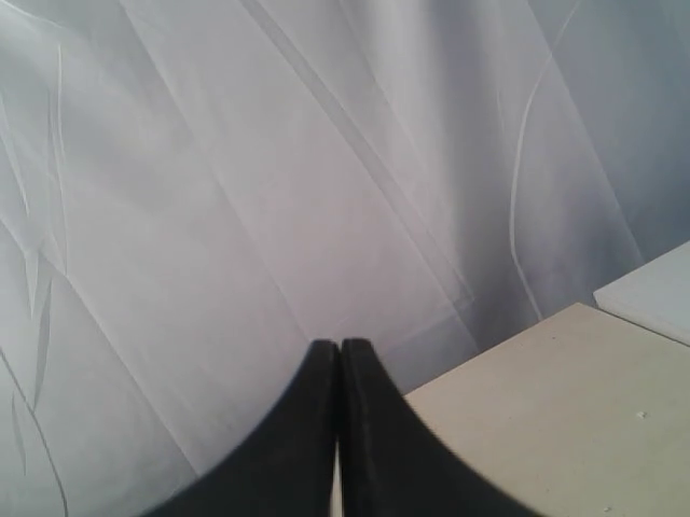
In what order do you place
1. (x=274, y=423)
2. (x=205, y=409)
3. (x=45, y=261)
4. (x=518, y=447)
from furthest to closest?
(x=205, y=409), (x=45, y=261), (x=518, y=447), (x=274, y=423)

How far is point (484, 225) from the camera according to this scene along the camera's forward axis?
32.03 inches

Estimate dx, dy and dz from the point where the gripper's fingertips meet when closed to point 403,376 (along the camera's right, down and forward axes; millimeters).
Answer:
(95, 188, 714)

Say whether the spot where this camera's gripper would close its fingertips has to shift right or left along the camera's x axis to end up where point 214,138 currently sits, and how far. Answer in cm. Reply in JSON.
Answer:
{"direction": "left", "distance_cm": 17.6}

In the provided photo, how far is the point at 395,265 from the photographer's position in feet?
2.629

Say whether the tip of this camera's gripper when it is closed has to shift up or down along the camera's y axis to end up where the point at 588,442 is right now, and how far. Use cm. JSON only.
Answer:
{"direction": "down", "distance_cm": 15.8}

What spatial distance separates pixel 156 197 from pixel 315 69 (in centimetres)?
28.0

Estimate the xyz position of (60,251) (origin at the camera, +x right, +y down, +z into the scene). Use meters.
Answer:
(-0.385, 0.021, 0.731)

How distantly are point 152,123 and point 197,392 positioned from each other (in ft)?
1.289

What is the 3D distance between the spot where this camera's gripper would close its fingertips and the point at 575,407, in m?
0.508

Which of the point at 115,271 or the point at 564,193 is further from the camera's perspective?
the point at 564,193

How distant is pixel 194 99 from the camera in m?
0.714

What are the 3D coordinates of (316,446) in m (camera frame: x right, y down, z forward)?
(-0.004, 0.030, 0.075)

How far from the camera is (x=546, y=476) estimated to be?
47.9 cm

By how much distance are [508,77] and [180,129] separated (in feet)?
1.532

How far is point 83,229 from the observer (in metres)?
0.729

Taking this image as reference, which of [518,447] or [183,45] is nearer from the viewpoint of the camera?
[518,447]

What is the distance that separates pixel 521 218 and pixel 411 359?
0.909 ft

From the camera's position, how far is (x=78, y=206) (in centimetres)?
72.2

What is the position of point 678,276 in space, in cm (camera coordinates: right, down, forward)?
(41.8, 5.0, 66.9)

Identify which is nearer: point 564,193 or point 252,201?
point 252,201

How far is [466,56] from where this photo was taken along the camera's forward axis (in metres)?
0.754

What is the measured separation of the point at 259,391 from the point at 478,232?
1.347ft

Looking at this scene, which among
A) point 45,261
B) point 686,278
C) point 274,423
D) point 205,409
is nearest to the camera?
point 274,423

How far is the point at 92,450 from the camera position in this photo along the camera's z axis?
2.603 feet

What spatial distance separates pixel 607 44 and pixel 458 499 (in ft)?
2.821

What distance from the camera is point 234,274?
768mm
